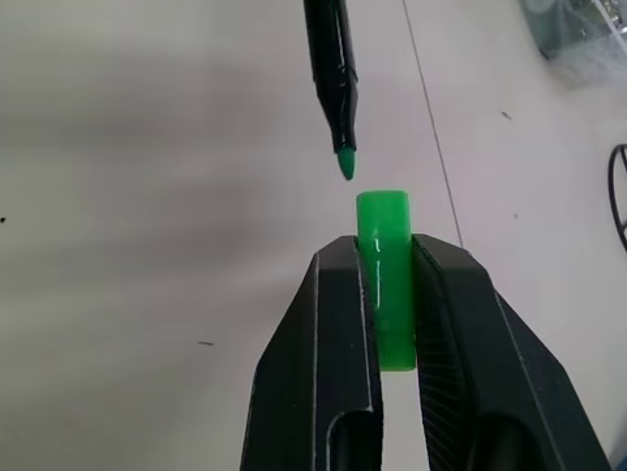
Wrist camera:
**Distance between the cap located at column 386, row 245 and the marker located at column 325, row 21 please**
Close to 6.9 centimeters.

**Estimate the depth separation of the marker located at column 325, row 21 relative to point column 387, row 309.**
Just about 4.0 centimeters.

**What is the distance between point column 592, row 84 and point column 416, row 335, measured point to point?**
I'd say 47.9 centimeters.

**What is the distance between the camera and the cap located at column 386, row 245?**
9.3 centimeters or so.

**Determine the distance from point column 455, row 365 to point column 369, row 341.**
I'd say 1.1 centimeters.

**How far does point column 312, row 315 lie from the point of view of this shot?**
Approximately 7.2 centimeters.

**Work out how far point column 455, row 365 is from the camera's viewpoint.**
The depth is 6.5 centimeters.

